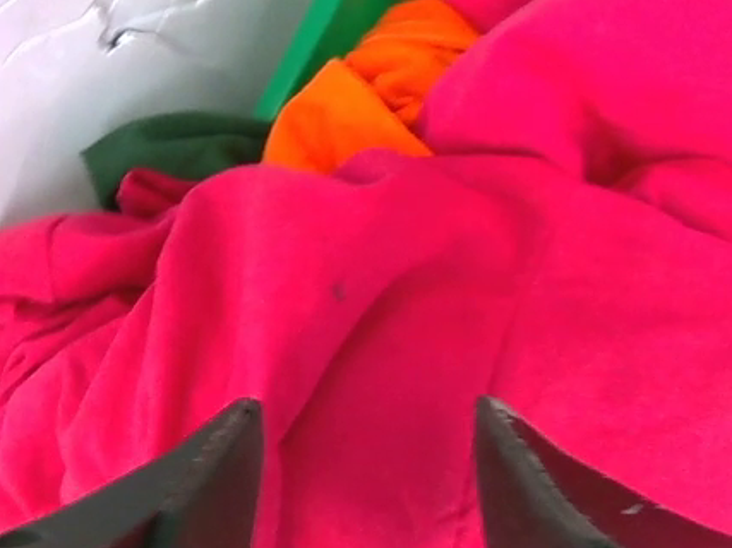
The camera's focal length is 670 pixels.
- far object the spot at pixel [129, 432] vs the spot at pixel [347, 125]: The spot at pixel [347, 125].
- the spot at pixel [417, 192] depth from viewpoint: 194 mm.
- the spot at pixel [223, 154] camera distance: 255 mm.
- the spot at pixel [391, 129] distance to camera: 235 mm.
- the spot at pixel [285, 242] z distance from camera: 178 mm.
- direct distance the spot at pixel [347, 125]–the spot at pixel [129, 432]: 129 mm.
